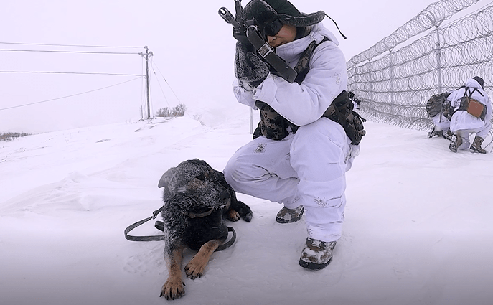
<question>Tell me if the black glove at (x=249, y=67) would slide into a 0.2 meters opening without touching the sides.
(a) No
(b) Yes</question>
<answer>(b)</answer>
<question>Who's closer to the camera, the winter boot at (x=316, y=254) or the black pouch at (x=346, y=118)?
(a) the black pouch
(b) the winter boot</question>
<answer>(b)</answer>
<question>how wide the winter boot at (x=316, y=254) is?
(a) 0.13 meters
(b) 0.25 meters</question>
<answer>(a)</answer>
